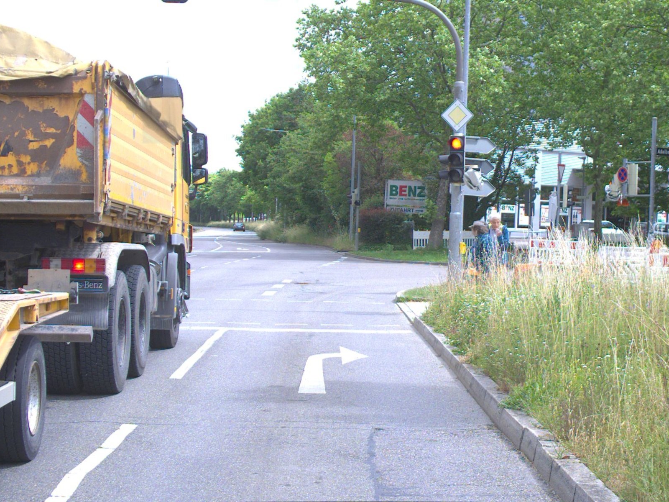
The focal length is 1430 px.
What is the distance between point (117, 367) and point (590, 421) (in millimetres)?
4558

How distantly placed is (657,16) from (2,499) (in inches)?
2018

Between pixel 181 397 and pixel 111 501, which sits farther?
pixel 181 397

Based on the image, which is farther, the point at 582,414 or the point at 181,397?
the point at 181,397

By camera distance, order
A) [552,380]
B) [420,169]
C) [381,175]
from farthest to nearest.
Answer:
[381,175], [420,169], [552,380]

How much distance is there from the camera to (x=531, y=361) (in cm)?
1198

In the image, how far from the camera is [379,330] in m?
21.6

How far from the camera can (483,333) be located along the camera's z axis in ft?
51.1

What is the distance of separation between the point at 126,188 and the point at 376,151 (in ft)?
210

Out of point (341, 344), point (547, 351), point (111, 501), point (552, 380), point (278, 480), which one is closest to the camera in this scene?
point (111, 501)

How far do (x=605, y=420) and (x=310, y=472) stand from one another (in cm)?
185

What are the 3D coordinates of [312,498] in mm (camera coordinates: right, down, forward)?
(-121, 1388, 8103)

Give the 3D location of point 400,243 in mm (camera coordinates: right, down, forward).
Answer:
(3267, -389, 70781)

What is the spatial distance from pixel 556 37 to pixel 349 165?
15461 mm

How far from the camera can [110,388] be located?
1216 cm

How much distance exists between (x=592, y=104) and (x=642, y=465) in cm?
5293

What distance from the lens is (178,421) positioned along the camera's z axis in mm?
11056

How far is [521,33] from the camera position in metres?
61.0

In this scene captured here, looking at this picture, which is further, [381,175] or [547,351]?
[381,175]

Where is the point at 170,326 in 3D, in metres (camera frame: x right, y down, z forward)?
(-1.88, 0.86, 16.44)

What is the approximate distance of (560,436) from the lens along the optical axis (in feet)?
31.1

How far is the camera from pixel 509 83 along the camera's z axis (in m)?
56.6

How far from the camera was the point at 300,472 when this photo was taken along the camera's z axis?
8998 millimetres
